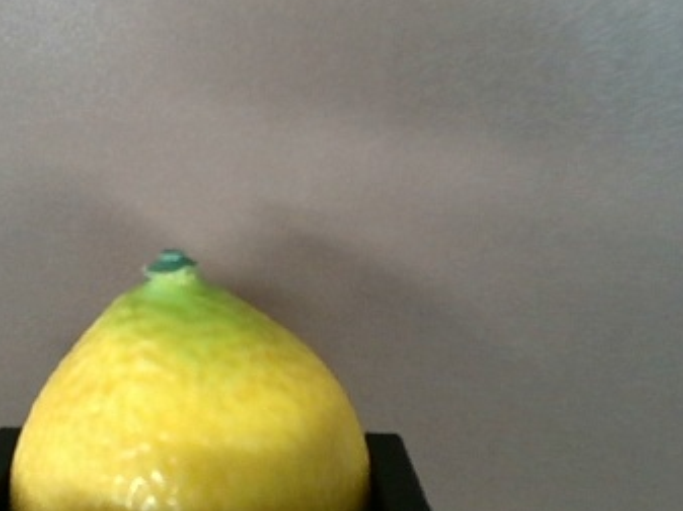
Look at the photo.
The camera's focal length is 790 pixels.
Q: What depth would a depth sensor at the camera report for the yellow lemon at pixel (191, 457)?
1) 57 millimetres
2) 115 millimetres
3) 478 millimetres
4) 235 millimetres
A: 2)
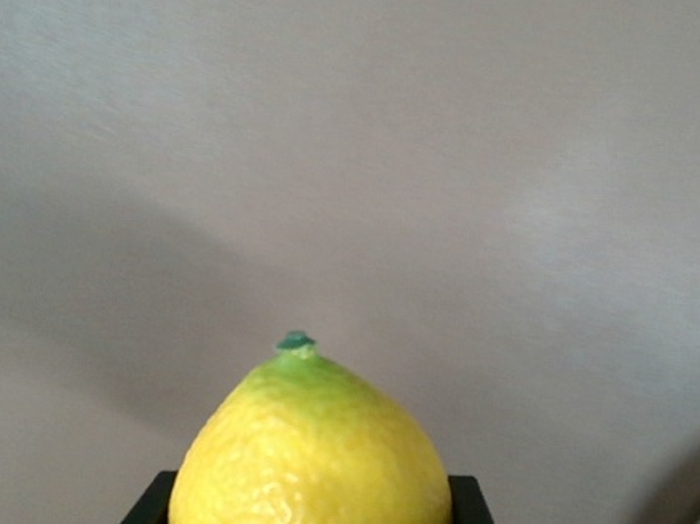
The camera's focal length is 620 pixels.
Q: What depth would a depth sensor at the camera report for the lemon at pixel (310, 510)?
1) 116 millimetres
2) 231 millimetres
3) 460 millimetres
4) 915 millimetres
A: 1)
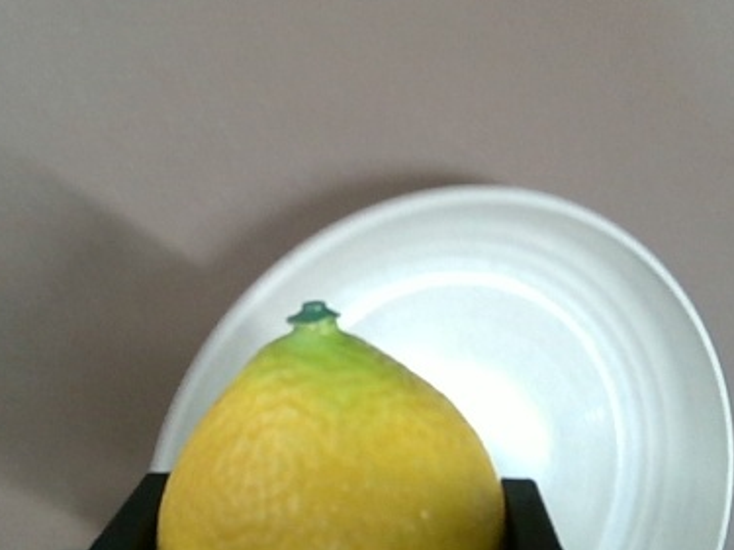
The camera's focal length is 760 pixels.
Q: What depth would a depth sensor at the camera report for the lemon at pixel (335, 531)?
1) 539 millimetres
2) 119 millimetres
3) 326 millimetres
4) 197 millimetres
A: 2)
